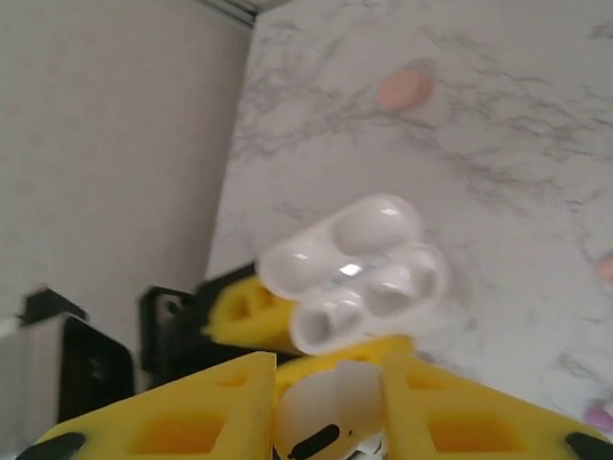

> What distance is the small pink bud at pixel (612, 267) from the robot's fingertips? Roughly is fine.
371 millimetres
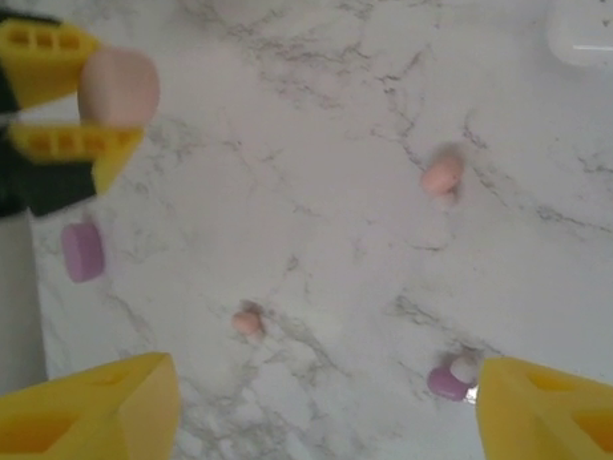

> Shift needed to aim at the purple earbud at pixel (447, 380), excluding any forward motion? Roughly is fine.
61 millimetres to the right, 135 millimetres down
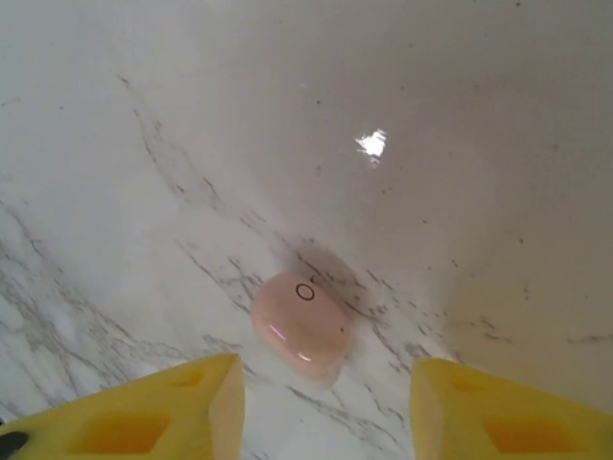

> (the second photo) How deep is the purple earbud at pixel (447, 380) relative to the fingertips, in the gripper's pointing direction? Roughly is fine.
125 millimetres
